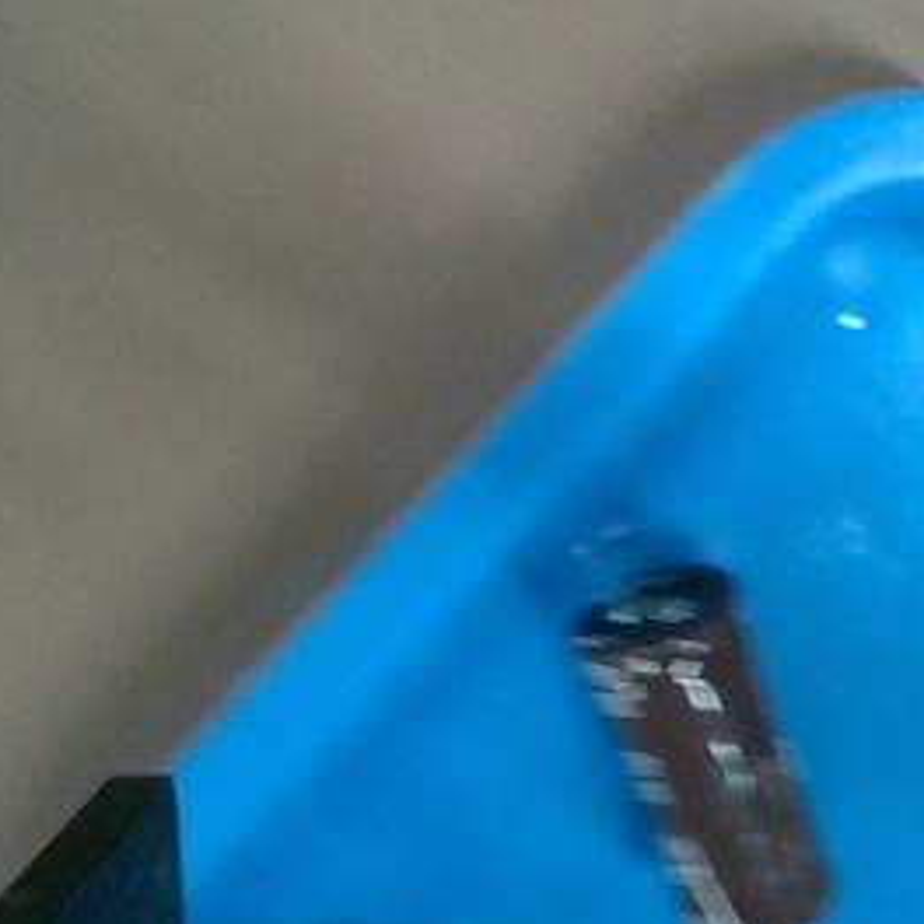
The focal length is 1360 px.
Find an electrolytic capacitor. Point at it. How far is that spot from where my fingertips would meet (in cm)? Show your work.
Where the fingertips would meet: at (573, 856), depth ≈ 16.4 cm
Electrolytic capacitor: at (659, 645), depth ≈ 21.6 cm
Ahead = object depth - fingertip depth = 21.6 - 16.4 = 5.2 cm
Right of the fingertips ≈ 1.0 cm
Down from the fingertips ≈ -1.4 cm
Straight-line distance = √(ahead² + right² + down²) = √(5.2² + 1.0² + (-1.4)²) = 5.5 cm
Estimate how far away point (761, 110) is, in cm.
22.6
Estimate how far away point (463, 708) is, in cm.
24.3
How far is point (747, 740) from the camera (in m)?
0.221
